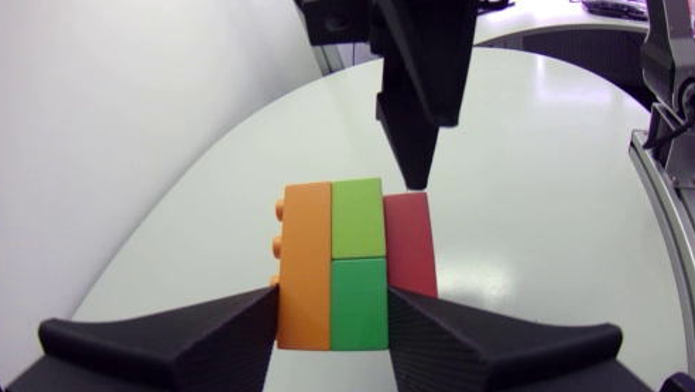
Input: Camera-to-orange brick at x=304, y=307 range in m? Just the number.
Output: 0.100
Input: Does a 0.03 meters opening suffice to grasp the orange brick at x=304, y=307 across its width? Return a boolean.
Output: true
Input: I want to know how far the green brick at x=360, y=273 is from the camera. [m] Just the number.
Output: 0.103
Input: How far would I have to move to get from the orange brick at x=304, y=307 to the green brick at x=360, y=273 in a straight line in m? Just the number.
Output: 0.022
